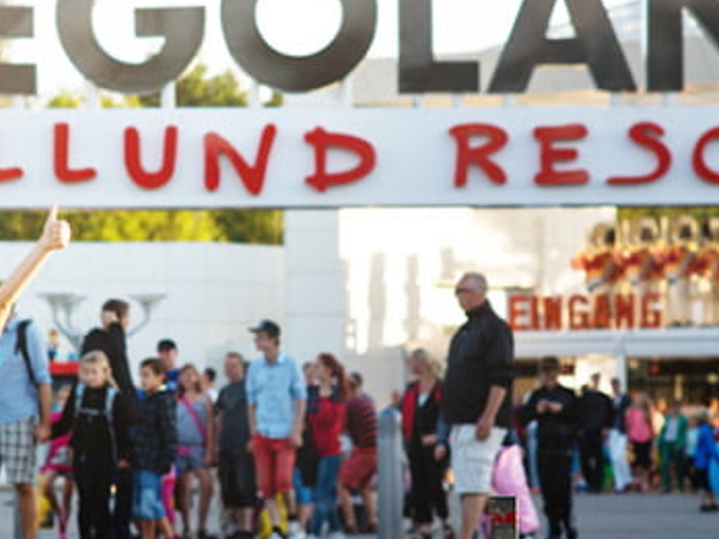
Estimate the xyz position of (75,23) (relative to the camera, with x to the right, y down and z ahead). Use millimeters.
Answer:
(-2716, -2353, 21753)

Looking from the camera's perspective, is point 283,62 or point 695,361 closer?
point 283,62

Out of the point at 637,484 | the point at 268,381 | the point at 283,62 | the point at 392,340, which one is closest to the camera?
the point at 268,381

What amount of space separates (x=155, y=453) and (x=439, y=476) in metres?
3.18

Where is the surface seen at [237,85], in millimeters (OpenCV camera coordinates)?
(-4231, -6420, 79460)

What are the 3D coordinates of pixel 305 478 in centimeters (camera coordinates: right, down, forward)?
(-45, 177, 1939)

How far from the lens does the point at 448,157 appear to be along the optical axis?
2105cm

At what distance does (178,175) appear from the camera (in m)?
20.7

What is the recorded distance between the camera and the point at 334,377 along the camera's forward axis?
66.0 feet

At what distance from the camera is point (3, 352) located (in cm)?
1547

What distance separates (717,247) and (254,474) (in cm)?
2796

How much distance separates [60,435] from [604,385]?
96.6ft

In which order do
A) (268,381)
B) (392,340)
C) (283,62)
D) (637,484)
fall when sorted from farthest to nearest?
1. (392,340)
2. (637,484)
3. (283,62)
4. (268,381)

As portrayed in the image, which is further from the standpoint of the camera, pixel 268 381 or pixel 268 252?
pixel 268 252

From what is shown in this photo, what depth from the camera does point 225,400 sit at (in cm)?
1964

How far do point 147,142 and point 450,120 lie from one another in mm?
2795

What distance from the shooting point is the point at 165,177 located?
20728 millimetres

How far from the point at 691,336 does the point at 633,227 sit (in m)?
9.18

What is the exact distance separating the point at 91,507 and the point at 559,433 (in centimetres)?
474

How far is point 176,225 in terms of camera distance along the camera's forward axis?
67.1 metres

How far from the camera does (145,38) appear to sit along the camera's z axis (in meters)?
21.7

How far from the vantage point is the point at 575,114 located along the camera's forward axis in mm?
21223
